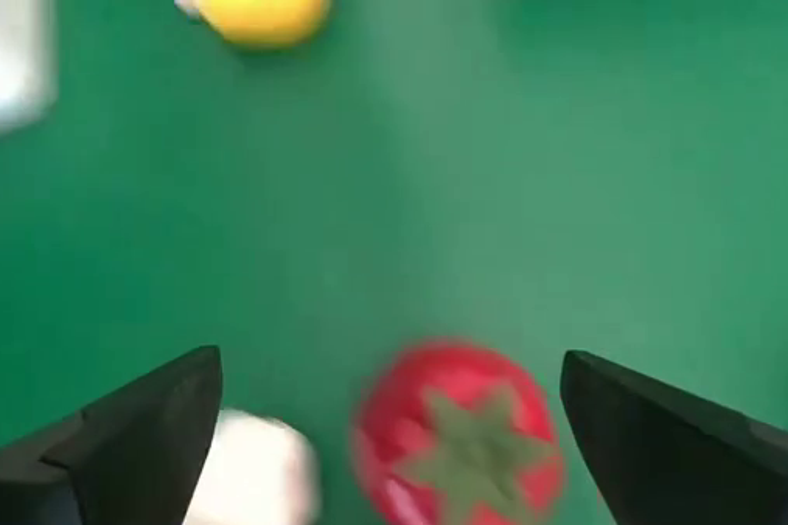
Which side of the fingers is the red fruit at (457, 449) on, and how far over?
Right by 0.8 inches

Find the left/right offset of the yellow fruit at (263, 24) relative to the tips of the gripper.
Left by 2.1 inches

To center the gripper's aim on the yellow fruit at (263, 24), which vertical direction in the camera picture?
Up

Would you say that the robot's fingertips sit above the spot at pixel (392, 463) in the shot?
Yes

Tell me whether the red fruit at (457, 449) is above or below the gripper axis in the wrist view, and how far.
Down by 1.6 inches

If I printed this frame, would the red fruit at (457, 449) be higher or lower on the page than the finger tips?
Lower

